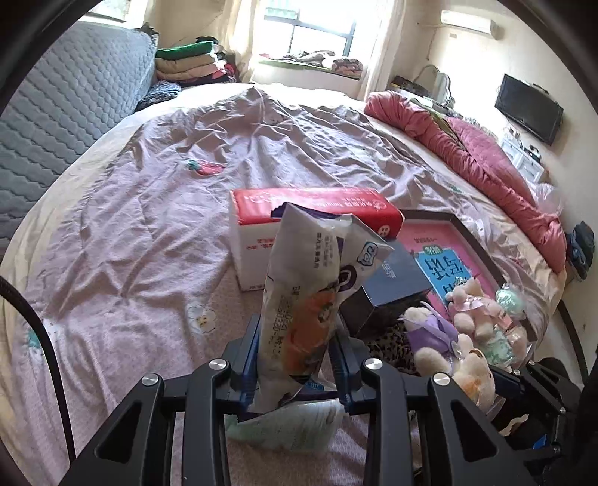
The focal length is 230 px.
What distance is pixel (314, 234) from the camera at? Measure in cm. 7.7 cm
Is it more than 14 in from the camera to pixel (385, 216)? No
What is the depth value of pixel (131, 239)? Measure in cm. 23.3 cm
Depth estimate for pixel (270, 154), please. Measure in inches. 16.5 in
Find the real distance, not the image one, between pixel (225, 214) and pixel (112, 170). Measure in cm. 29.0 cm
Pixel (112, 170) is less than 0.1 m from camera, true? No
